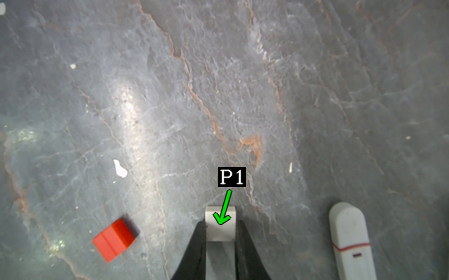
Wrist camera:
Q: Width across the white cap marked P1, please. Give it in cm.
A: 1.8 cm.
